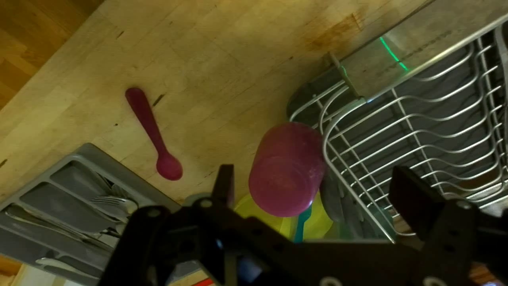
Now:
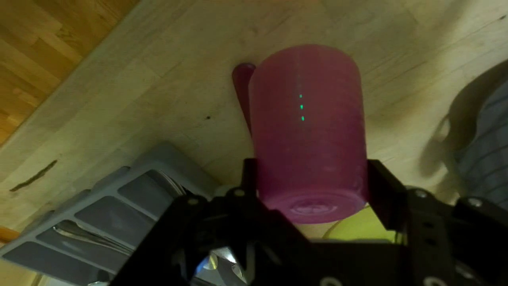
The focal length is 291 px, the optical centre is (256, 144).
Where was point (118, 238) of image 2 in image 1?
[56, 217]
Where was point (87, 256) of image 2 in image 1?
[33, 235]
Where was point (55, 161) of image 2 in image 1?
[6, 160]
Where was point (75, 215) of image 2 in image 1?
[20, 199]
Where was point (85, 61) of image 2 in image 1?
[22, 88]
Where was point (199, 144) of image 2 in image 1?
[114, 144]
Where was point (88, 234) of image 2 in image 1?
[35, 219]
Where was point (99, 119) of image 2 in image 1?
[36, 127]
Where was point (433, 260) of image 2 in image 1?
on the gripper
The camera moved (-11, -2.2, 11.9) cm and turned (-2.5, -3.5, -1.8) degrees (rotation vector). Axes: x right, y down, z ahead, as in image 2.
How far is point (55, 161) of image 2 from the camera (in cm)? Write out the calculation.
Match in image 1: (6, 160)
Lens distortion: small
With the camera's turn undone = (6, 160) rotated by (2.5, 3.5, 1.8) degrees = (35, 140)
Shift in y = 140 - 161 = -21 px
Pixels from centre = 140 - 144 = -4 px
Depth = (focal length × move down - pixels from centre × move ahead) / shift = (291 × (-2.2) - (-4) × 11.9) / (-21) = (-640.2 - (-47.6)) / (-21) = -592.6 / (-21) = 28.2 cm
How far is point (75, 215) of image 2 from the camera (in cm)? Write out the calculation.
Match in image 1: (20, 199)
Lens distortion: small
With the camera's turn undone = (20, 199) rotated by (2.5, 3.5, 1.8) degrees = (48, 177)
Shift in y = 177 - 215 = -38 px
Pixels from centre = 177 - 144 = 33 px
Depth = (focal length × move down - pixels from centre × move ahead) / shift = (291 × (-2.2) - 33 × 11.9) / (-38) = (-640.2 - 392.7) / (-38) = -1032.9 / (-38) = 27.2 cm
